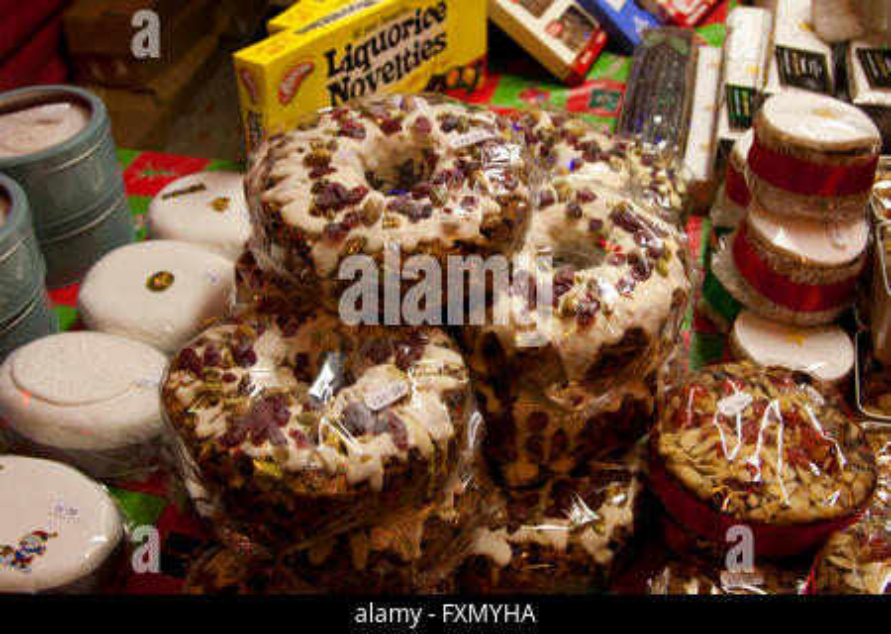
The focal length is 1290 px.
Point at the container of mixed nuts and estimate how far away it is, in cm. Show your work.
Location: (761, 458)
Opposite edges: (652, 434), (874, 482)
Size in the image = sqrt((874 - 652)^2 + (482 - 434)^2) = 227 px
Actual size ≈ 15.5 cm
Distance = focal length * actual size / size in the image = 1290 * 15.5 / 227 = 88.1 cm
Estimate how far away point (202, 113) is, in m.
1.244
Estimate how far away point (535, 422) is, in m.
0.913
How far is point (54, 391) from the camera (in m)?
0.986
